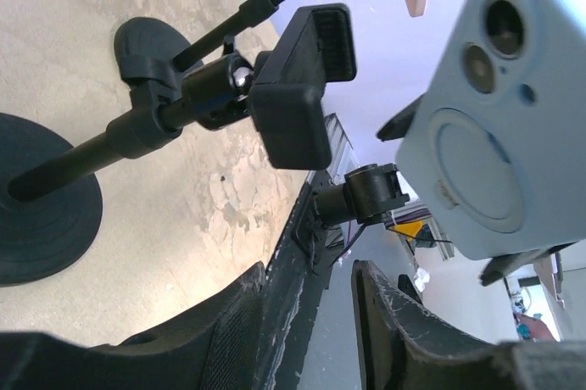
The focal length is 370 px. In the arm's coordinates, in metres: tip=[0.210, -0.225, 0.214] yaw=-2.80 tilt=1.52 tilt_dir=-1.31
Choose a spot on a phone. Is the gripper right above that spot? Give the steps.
Phone: pixel (543, 153)
Spot straight below the gripper: (316, 268)
Offset right in the image ≈ -0.021 m (measured parallel to the ground, though from here the point appears right of the landing spot)
Offset up in the image ≈ 0.003 m
Image right, in the arm's axes = (cos(yaw), sin(yaw)) = (cos(-2.80), sin(-2.80)) = (-0.942, -0.335)
Image up, in the arm's axes = (-sin(yaw), cos(yaw)) = (0.335, -0.942)
Move = offset right * image right + offset up * image up = -0.021 * (-0.942, -0.335) + 0.003 * (0.335, -0.942) = (0.021, 0.004) m
Target = tip + move = (0.210, -0.225) + (0.021, 0.004) = (0.231, -0.221) m
Distance to move = sqrt(0.021^2 + 0.004^2) = 0.021 m
Lined up (within 0.02 m)? 0.021 >= 0.02, so no
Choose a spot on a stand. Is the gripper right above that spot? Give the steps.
Stand: pixel (36, 207)
Spot straight below the gripper: (316, 268)
Offset right in the image ≈ -0.050 m
Offset up in the image ≈ 0.070 m
Image right, in the arm's axes = (cos(yaw), sin(yaw)) = (cos(-2.80), sin(-2.80)) = (-0.942, -0.335)
Image up, in the arm's axes = (-sin(yaw), cos(yaw)) = (0.335, -0.942)
Move = offset right * image right + offset up * image up = -0.050 * (-0.942, -0.335) + 0.070 * (0.335, -0.942) = (0.071, -0.049) m
Target = tip + move = (0.210, -0.225) + (0.071, -0.049) = (0.281, -0.274) m
Distance to move = sqrt(0.071^2 + (-0.049)^2) = 0.086 m
Lined up (within 0.02 m)? 0.086 >= 0.02, so no
